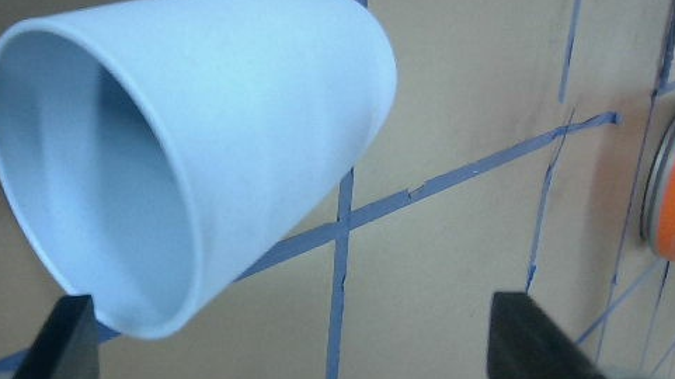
Input: Operator check: the cup at (169, 131) left or right of TCP? Use a full sentence.
Output: To bring the tool in line with the cup at (169, 131), nudge it left.
Input: Work out whether, in its camera frame, the gripper shifts up or down to point straight at the cup at (169, 131). Use a full sentence.
Output: To point straight at the cup at (169, 131), the robot's hand shifts in its camera picture up.
